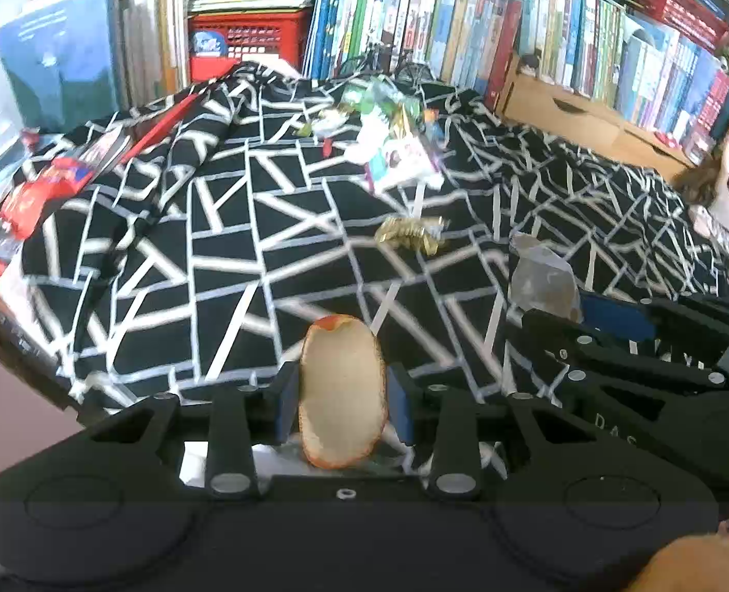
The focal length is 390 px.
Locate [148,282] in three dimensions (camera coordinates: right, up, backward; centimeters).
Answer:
(-20.4, 1.1, -32.4)

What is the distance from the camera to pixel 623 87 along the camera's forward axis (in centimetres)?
53.9

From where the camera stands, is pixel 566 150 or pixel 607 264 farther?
pixel 566 150

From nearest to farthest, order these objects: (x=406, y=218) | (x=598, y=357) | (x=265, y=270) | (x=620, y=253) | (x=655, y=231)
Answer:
1. (x=598, y=357)
2. (x=265, y=270)
3. (x=406, y=218)
4. (x=620, y=253)
5. (x=655, y=231)

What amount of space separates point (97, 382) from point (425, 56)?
2.287 ft

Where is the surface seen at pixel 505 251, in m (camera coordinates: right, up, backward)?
(0.157, 0.047, -0.405)

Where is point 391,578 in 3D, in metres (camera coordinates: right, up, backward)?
(0.004, -0.038, -0.041)

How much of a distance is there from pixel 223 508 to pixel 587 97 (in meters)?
0.800

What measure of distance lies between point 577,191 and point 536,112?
7.42 inches

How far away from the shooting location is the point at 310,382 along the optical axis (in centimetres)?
14.3

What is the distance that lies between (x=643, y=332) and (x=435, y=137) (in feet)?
1.345

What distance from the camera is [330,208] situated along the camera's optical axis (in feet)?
1.348

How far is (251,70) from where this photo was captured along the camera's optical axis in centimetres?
52.0

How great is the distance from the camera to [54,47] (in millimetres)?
287

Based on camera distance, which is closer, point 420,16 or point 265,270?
point 265,270

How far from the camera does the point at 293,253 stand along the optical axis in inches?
14.47

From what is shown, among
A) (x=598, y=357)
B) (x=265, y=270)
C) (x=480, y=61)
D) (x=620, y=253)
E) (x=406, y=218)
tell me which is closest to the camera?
(x=598, y=357)

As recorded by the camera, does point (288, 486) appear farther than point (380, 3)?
No

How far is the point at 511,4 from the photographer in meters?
0.469

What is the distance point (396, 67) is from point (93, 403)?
2.232 ft

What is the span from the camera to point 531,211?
45.7cm

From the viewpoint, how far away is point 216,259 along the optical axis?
0.352 m

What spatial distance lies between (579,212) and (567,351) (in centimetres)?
41.8
